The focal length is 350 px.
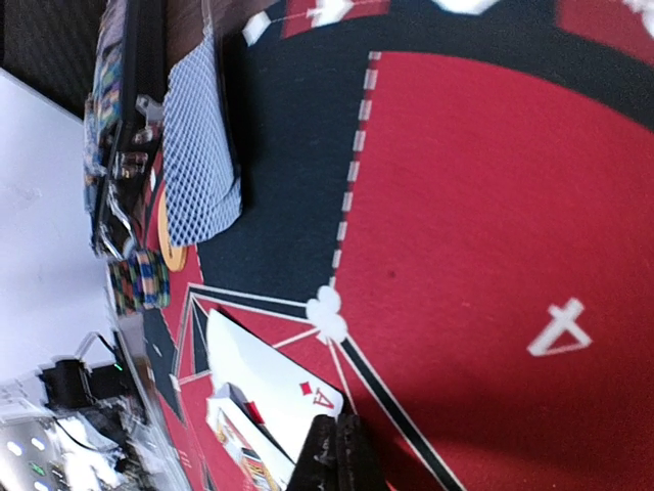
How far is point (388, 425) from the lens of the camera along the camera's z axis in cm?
8.1

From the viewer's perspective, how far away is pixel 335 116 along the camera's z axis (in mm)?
86

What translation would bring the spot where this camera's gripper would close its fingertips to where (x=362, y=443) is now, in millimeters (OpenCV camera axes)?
(6, -7, -19)

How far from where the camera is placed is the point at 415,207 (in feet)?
0.234

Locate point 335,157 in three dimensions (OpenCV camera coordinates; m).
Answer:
(0.001, -0.022, 0.087)

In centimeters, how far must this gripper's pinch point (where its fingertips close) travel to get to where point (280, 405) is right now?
3.0

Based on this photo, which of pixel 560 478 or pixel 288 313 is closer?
pixel 560 478

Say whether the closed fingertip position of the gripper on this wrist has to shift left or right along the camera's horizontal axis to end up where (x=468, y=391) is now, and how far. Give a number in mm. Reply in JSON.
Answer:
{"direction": "right", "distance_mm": 27}

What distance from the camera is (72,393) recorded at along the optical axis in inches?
15.02

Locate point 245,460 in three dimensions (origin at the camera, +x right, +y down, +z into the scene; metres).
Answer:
(-0.036, 0.091, 0.122)

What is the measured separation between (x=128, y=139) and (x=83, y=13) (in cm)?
26.8

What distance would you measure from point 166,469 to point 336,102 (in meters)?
0.555

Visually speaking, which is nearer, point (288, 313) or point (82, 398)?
point (288, 313)

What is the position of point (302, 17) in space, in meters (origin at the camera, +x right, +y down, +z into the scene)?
(-0.009, -0.069, 0.091)

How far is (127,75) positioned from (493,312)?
9.35 inches

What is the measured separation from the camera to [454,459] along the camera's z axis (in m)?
0.067

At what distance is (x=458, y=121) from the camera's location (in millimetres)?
61

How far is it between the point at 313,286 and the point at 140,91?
181mm

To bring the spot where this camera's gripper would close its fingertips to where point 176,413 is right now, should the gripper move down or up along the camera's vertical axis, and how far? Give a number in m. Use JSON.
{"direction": "down", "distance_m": 0.095}

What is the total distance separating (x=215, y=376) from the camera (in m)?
0.157

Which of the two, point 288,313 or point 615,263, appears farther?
point 288,313

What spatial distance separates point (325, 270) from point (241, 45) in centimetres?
9.5

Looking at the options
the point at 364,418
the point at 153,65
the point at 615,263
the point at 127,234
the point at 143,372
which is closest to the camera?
the point at 615,263

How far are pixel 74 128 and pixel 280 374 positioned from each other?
23.64 inches

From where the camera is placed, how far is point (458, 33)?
2.28 inches

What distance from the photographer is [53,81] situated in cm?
35.3

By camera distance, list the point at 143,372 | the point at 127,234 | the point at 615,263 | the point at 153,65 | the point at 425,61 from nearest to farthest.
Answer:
1. the point at 615,263
2. the point at 425,61
3. the point at 153,65
4. the point at 127,234
5. the point at 143,372
